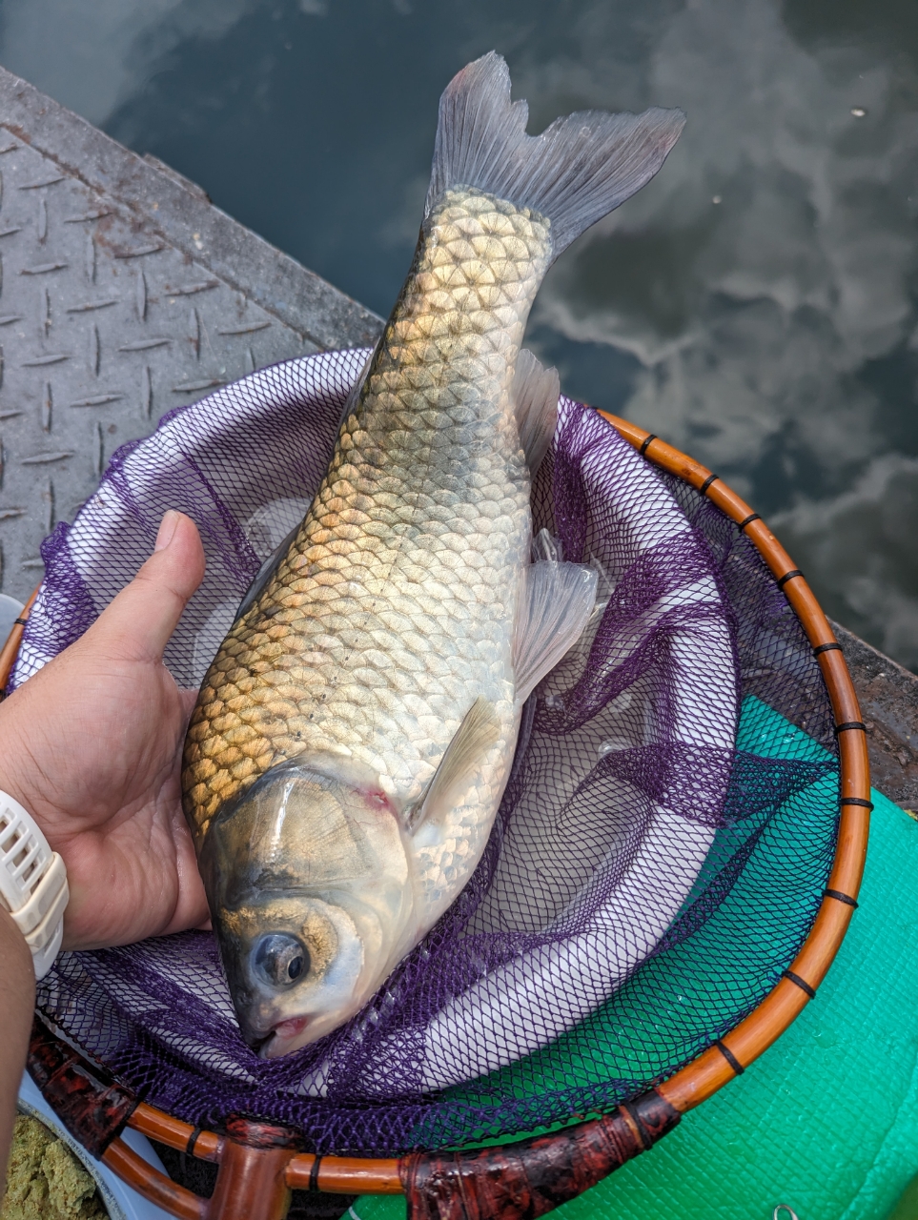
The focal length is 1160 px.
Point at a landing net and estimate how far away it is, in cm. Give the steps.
Location: (578, 840)
Edges: (113, 461), (743, 1016)
Apparent span = √((743 − 113)² + (1016 − 461)²) = 840 px
Physical span ≈ 33.0 cm
Depth = focal length × physical span ÷ apparent span = 1160 × 33.0 ÷ 840 = 45.6 cm
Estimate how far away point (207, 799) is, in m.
0.409
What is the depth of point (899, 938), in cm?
47.3
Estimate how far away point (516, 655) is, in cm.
44.1
